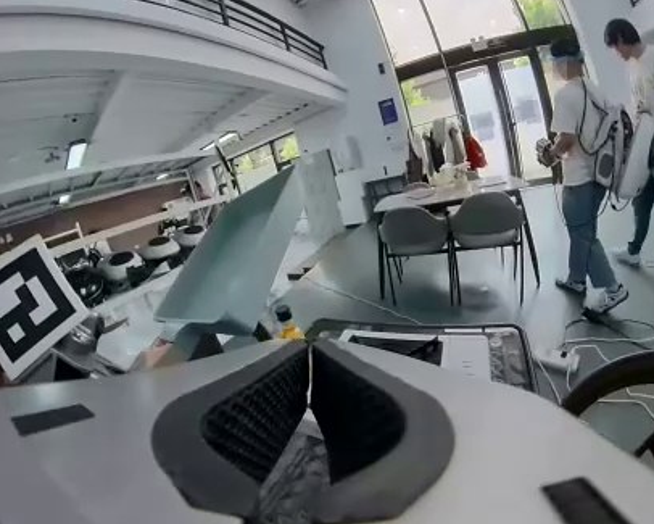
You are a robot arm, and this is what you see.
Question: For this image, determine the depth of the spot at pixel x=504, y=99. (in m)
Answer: 3.18 m

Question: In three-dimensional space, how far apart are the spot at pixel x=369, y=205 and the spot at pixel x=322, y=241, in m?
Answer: 1.19 m

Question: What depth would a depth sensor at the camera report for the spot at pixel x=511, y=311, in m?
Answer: 1.46 m

